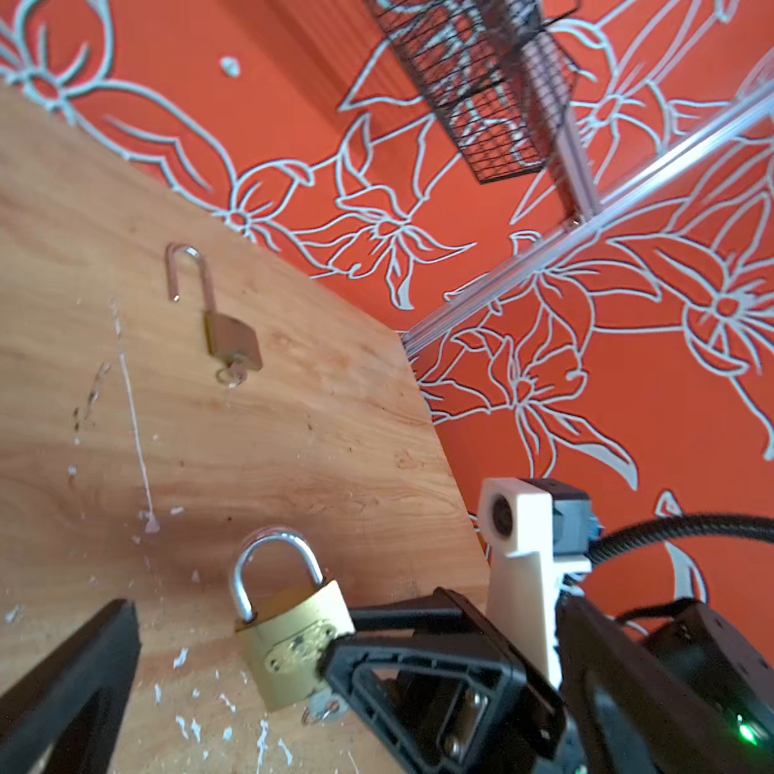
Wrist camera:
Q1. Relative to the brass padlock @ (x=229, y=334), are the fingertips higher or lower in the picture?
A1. Lower.

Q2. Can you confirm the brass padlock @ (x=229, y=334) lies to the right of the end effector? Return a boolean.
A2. False

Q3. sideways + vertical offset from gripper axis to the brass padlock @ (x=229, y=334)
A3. Left by 0.11 m and down by 0.07 m.

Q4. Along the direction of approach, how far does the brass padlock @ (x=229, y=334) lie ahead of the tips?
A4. Roughly 0.33 m.

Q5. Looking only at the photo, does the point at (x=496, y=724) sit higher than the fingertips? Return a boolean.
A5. False.

